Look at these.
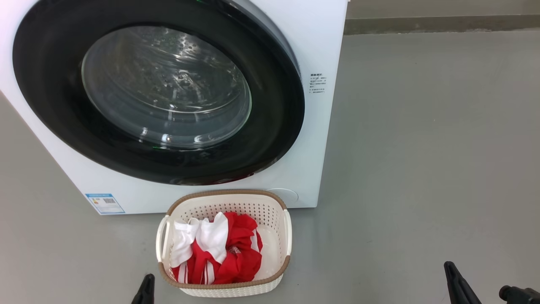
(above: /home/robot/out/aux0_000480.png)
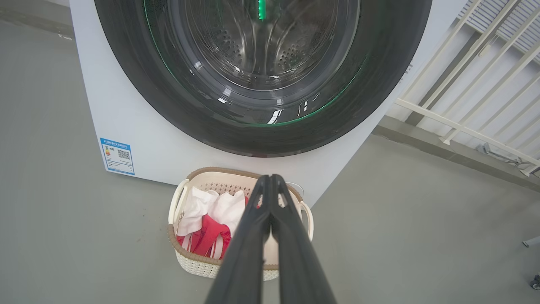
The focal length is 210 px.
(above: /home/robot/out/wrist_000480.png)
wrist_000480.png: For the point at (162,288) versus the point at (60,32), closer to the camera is the point at (162,288).
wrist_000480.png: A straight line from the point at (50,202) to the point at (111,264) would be 221 mm long.
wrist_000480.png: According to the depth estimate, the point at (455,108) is 1433 mm from the camera.
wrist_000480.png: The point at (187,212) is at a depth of 461 mm.
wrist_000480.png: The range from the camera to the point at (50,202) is 460 mm.
